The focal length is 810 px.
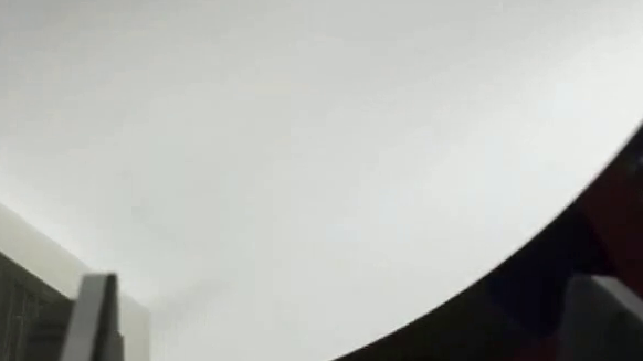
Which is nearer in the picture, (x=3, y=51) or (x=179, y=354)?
(x=3, y=51)

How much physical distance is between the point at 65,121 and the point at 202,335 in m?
0.232

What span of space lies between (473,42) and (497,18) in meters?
0.021

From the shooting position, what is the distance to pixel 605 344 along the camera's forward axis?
0.509 ft

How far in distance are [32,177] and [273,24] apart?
0.194 metres

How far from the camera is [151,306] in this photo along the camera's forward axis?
0.631 metres

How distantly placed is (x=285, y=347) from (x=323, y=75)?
0.855 feet

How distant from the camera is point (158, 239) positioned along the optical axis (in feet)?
1.940

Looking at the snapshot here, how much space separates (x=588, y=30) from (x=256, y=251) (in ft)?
0.897

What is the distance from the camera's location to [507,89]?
0.592 metres

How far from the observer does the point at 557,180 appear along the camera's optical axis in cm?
64.9

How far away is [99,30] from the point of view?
487mm

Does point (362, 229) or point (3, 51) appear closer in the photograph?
point (3, 51)

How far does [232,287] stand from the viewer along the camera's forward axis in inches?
25.10

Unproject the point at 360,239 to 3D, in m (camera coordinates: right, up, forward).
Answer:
(0.029, -0.046, 0.637)

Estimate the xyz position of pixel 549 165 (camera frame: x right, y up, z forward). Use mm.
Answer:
(166, 11, 639)

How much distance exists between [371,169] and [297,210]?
0.061 meters

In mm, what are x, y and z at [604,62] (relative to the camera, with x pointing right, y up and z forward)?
(190, 80, 599)

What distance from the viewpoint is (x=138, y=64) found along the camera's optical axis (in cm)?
50.7

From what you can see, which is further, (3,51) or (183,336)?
(183,336)

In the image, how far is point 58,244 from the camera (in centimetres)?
58.1
